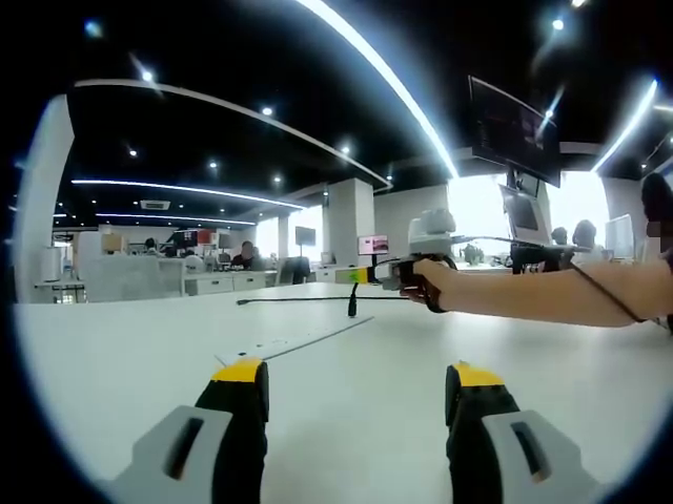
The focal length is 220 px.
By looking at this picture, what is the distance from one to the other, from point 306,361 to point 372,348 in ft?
0.30

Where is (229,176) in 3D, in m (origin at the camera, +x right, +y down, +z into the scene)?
(-2.745, -1.834, 4.203)

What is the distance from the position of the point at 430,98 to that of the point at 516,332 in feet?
9.81

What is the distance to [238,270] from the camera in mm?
2902

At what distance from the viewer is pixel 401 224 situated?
17.563 ft

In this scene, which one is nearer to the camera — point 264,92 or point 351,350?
point 351,350

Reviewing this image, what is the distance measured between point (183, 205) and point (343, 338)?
694.5 centimetres

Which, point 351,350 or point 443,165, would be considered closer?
point 351,350

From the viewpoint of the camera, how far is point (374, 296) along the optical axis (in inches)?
27.60

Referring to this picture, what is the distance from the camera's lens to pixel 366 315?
17.85 inches

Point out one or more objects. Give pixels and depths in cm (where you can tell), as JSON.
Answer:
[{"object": "flush port strip", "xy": [305, 341], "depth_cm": 29.8}, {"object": "black USB plug", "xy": [352, 301], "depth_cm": 42.5}, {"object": "black cable", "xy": [300, 300]}, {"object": "white desk", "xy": [126, 368]}]

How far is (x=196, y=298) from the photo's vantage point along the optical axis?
24.12 inches

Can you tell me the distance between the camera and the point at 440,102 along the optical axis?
2.23 m

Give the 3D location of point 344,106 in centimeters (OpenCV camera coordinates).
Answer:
(-10.1, -205.6, 249.2)

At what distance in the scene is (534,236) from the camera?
2.228 feet

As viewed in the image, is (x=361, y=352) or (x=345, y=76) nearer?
(x=361, y=352)

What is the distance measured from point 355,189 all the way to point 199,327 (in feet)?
14.30

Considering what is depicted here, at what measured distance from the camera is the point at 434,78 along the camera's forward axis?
1.80 m
